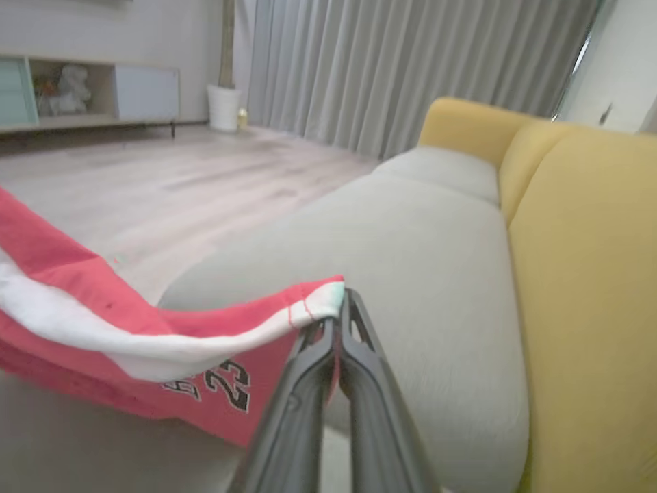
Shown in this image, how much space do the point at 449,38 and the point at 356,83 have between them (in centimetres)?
91.6

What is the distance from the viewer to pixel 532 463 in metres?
0.400

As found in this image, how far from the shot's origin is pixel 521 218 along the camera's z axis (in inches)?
42.19

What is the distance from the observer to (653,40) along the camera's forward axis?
4.529 feet

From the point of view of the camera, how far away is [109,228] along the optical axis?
1294mm

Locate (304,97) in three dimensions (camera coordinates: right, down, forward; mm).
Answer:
(-259, -1595, 3756)

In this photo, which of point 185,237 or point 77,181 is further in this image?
point 77,181

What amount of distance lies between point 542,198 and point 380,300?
70.6cm

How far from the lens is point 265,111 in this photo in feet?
13.039

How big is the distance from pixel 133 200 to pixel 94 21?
1.506 metres

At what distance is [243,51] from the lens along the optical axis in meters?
3.620

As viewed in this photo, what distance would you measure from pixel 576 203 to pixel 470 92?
291.8 centimetres

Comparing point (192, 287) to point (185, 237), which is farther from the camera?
point (185, 237)

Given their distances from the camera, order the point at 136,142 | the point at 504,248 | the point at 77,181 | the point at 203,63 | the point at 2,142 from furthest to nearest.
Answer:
1. the point at 203,63
2. the point at 136,142
3. the point at 2,142
4. the point at 77,181
5. the point at 504,248

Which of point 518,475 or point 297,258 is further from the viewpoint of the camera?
point 297,258

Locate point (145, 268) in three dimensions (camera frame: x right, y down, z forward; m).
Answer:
(-0.600, 0.074, 1.108)

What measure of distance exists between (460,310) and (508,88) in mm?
3211

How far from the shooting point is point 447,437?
0.374 m

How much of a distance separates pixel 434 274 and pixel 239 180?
1.734 metres

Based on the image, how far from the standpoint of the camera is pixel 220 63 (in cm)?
323.8

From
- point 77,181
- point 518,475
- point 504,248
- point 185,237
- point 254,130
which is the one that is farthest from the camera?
point 254,130

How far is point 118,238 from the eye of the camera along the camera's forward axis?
1.242 metres

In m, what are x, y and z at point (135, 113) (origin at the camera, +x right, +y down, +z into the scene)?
(-1.293, -0.889, 2.323)
